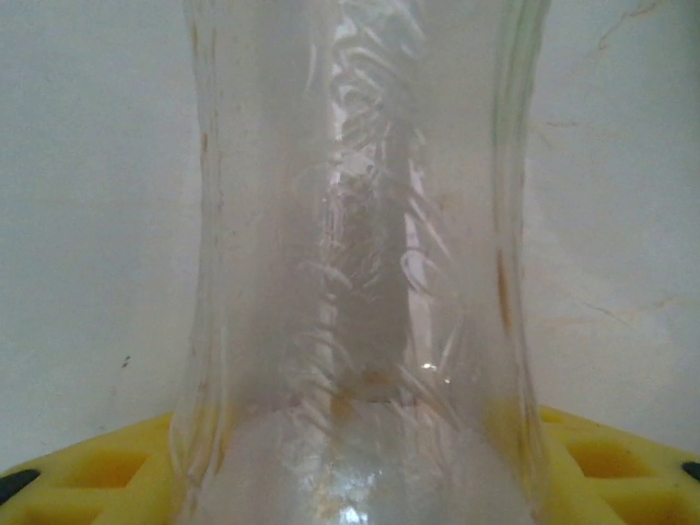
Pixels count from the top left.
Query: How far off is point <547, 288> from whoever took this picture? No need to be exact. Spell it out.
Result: four inches
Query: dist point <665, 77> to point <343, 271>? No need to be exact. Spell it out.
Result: three inches
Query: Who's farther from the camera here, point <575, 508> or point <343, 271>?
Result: point <343, 271>
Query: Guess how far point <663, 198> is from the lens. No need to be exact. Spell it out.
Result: four inches
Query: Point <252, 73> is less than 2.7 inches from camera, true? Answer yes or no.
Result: no
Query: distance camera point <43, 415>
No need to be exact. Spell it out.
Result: four inches
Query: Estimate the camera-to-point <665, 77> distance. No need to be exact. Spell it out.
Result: four inches
